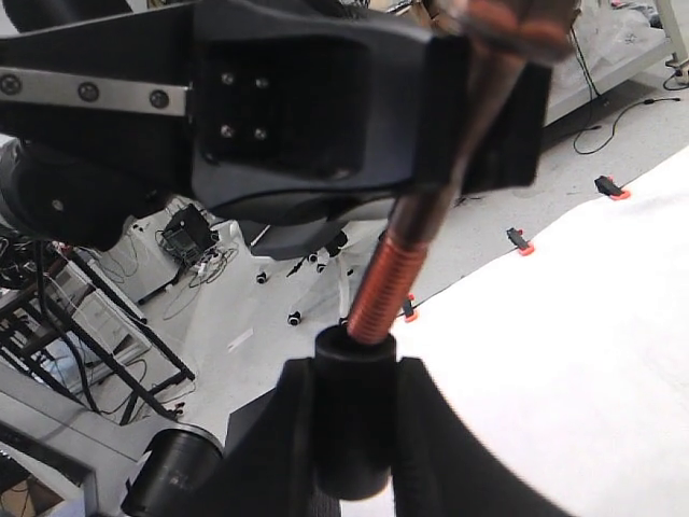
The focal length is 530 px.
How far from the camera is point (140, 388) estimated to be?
240.3 cm

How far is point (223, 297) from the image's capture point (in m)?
3.317

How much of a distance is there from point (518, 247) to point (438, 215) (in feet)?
2.033

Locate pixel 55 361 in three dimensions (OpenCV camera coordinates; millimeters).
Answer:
(-1476, 631, 2685)

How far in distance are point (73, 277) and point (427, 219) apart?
2.792 m

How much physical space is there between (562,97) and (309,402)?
8.566 feet

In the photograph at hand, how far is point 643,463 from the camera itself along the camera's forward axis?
387mm

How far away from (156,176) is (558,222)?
62.3cm

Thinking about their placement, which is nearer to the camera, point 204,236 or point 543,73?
point 543,73

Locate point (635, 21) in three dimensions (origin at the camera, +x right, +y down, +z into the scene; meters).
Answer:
(1.284, -0.962, 2.389)

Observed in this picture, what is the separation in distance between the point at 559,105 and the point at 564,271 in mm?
2074

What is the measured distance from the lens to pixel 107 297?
9.473ft

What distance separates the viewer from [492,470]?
0.248ft

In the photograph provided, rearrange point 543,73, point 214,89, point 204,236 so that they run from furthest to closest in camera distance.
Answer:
point 204,236 > point 214,89 > point 543,73

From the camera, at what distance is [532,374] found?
50.7 cm

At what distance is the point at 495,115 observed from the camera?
86 millimetres

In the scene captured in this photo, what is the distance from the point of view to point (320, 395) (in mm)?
105

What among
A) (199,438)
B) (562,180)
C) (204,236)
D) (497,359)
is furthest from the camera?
(204,236)

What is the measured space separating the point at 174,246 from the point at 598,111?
3049mm

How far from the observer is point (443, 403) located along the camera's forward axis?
0.095 m

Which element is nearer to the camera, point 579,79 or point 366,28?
point 366,28

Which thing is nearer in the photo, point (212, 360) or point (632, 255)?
point (632, 255)

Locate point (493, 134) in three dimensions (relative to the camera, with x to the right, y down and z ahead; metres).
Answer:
(0.024, -0.017, 0.089)
